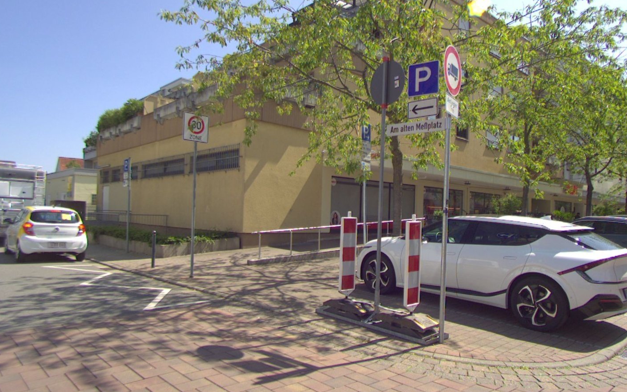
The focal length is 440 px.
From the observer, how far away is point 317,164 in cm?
1696

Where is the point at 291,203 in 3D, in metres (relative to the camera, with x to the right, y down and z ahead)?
(-0.81, 0.27, 16.12)

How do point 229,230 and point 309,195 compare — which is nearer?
point 229,230

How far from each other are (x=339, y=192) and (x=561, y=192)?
65.6 ft

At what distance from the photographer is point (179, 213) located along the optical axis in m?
18.5

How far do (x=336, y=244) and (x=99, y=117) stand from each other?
16.9m

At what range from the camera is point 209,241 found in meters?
14.1

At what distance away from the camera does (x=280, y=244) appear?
15833 mm

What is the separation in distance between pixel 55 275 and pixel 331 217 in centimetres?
1020

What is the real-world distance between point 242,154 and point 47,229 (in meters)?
6.03

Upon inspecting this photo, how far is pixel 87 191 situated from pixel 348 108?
41688mm

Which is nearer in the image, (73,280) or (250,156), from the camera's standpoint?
(73,280)

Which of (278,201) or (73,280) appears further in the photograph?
(278,201)

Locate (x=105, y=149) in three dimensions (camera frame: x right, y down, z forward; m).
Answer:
(-12.26, -2.64, 26.23)

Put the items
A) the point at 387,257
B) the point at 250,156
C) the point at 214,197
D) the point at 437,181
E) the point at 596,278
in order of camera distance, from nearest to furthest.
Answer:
the point at 596,278 → the point at 387,257 → the point at 250,156 → the point at 214,197 → the point at 437,181

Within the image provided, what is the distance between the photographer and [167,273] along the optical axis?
10.1 meters

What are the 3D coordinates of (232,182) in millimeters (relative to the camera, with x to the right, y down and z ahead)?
(-2787, -434, 15343)

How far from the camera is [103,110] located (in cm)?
2497

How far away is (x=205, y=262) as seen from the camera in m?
12.0

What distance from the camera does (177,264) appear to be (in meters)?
11.6

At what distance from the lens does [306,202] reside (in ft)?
54.4

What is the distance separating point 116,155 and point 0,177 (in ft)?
30.8

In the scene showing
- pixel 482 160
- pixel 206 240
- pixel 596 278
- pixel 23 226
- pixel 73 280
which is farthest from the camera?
pixel 482 160
